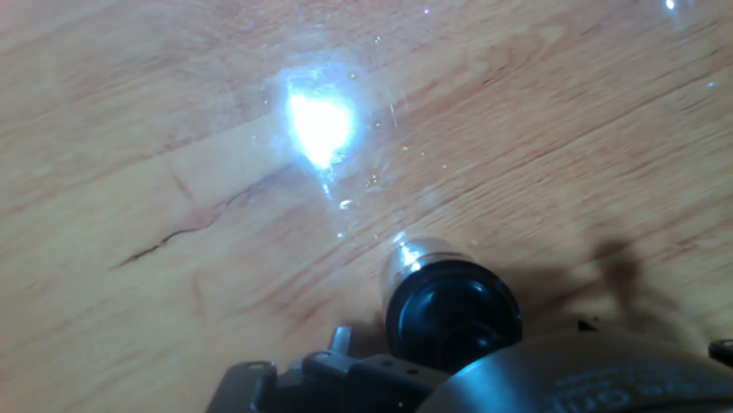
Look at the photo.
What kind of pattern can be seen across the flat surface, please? Wood grain with dark streaks
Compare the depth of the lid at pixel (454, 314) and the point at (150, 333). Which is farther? The point at (150, 333).
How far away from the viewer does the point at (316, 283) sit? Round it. 35cm.
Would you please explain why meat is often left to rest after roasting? Resting helps the meat keep more of its juices when it is cut.
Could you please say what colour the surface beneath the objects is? Light brown
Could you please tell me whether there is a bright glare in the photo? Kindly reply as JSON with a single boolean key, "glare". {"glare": true}
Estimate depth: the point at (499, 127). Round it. 35cm.
